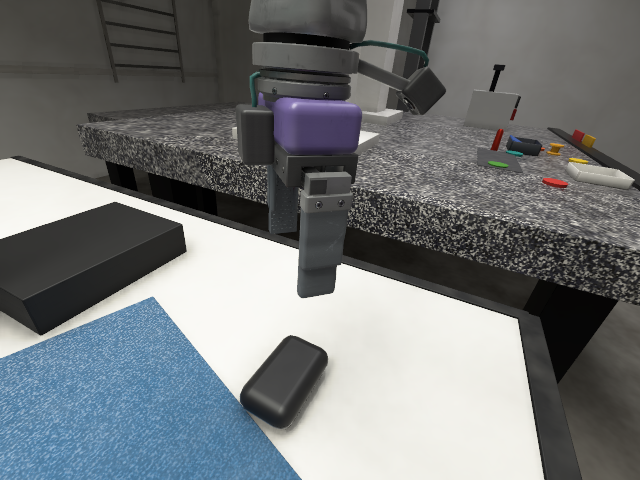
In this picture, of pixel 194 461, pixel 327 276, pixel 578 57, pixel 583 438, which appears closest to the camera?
pixel 327 276

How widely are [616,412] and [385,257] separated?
1.263 metres

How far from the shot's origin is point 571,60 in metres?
2.492

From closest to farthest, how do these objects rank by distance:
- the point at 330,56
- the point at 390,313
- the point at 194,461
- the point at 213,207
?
1. the point at 330,56
2. the point at 194,461
3. the point at 390,313
4. the point at 213,207

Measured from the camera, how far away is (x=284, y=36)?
6.90 inches

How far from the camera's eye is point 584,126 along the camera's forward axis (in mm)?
2628

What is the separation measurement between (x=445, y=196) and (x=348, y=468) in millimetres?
671

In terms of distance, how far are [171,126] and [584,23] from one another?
315.3cm

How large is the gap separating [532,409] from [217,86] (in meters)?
4.529

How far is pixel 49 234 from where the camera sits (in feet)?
1.582

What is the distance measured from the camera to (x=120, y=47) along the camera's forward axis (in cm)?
280.2

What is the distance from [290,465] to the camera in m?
0.280

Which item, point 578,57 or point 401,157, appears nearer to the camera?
point 401,157

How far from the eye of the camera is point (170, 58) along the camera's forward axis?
128.97 inches

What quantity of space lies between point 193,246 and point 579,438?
1.462 meters

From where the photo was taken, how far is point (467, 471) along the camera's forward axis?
28.9cm

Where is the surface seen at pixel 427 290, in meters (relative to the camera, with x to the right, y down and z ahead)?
(0.188, 0.088, 0.531)

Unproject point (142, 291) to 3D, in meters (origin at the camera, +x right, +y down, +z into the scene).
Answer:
(-0.276, 0.080, 0.472)

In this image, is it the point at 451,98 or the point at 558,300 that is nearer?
the point at 558,300

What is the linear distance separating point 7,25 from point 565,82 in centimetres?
427.7

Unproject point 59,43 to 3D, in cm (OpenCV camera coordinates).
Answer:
(-205.7, -155.2, 239.7)

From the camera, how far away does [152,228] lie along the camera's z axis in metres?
0.524

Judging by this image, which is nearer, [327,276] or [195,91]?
[327,276]
